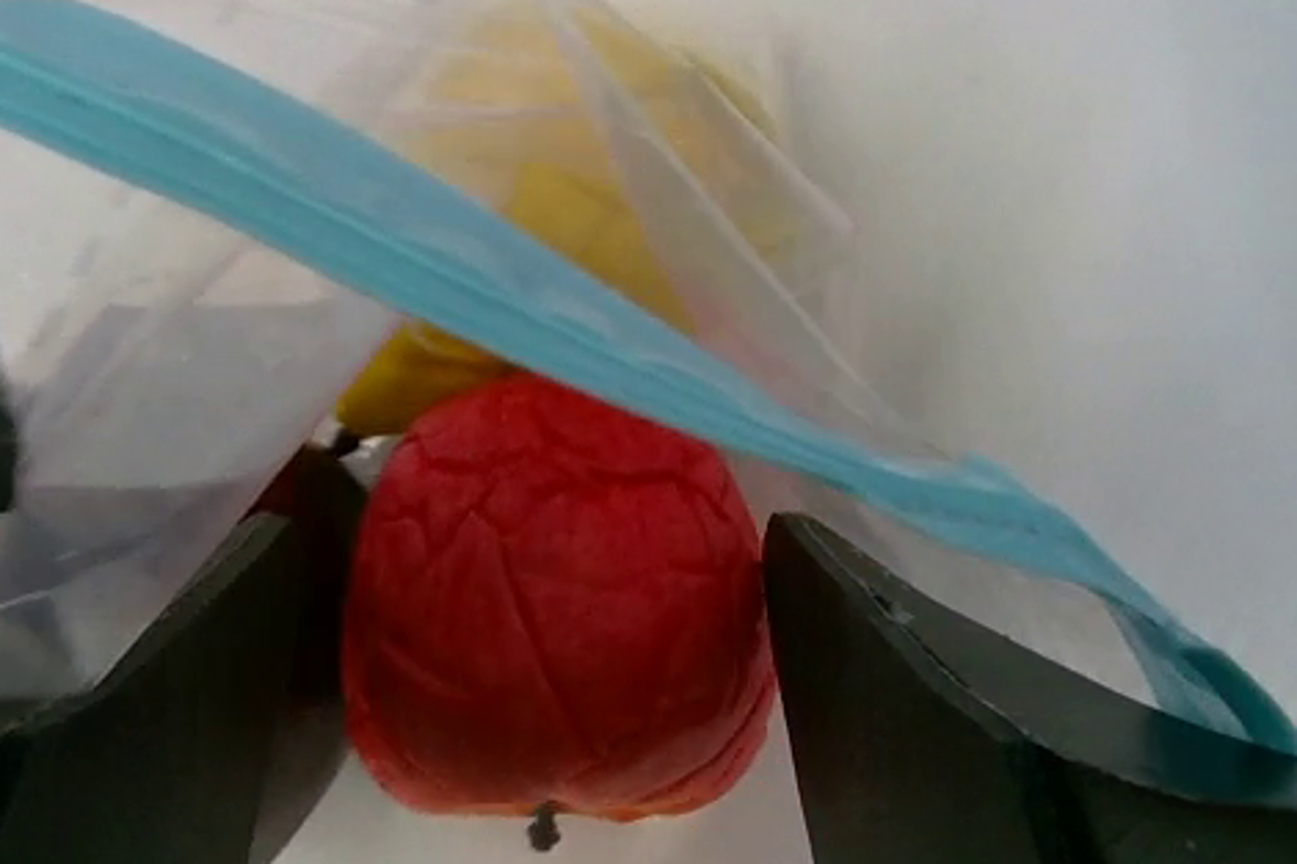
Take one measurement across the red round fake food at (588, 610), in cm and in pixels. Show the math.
Physical size ~ 5.2 cm
Opposite edges: (351, 573), (765, 638)
Size in pixels = sqrt((765 - 351)**2 + (638 - 573)**2) = 419 px
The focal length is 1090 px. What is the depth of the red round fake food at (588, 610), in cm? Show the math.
Distance = focal length * physical size / size in pixels = 1090 * 5.2 / 419 = 13.5 cm
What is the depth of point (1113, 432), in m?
0.17
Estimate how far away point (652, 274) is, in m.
0.17
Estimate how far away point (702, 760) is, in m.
0.13
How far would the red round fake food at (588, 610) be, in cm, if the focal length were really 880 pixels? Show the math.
Distance = focal length * physical size / size in pixels = 880 * 5.2 / 419 = 10.9 cm
